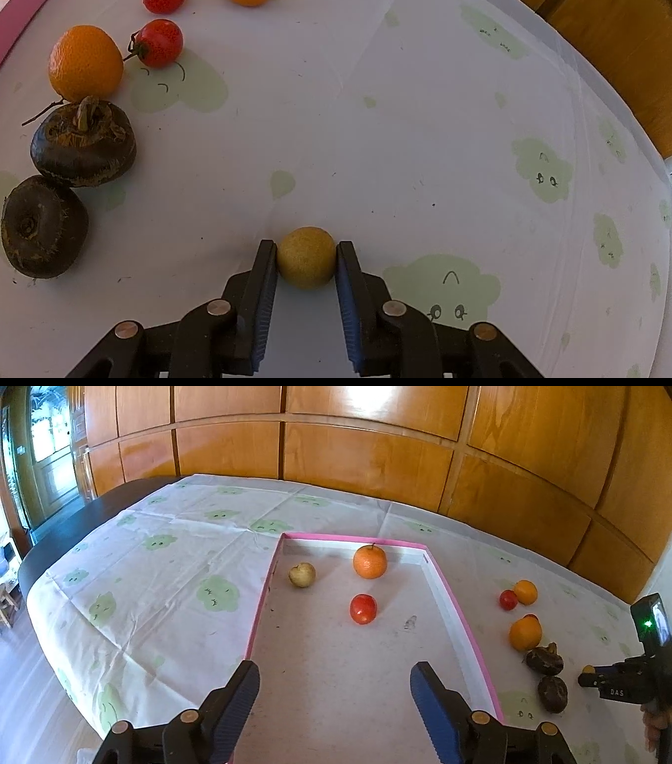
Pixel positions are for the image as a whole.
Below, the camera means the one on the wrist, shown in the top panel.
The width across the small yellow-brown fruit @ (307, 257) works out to 2.2 cm.
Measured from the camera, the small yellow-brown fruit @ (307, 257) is 10.7 cm away.
